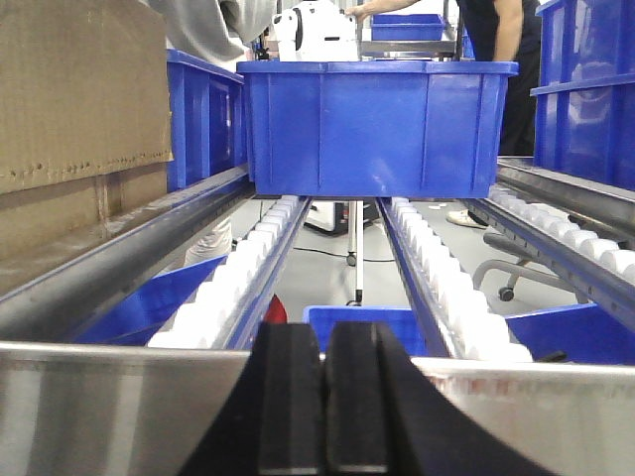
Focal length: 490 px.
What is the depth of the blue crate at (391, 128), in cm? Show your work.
True size ≈ 34.7 cm
Opposite edges: (248, 127), (500, 129)
Size in pixels = √((500 - 248)² + (129 - 127)²) = 252 px
Distance from the camera = focal length × true size / size in pixels = 490 × 34.7 / 252 = 67.5 cm
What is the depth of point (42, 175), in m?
0.325
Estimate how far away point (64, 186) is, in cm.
36.2
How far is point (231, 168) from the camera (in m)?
0.787
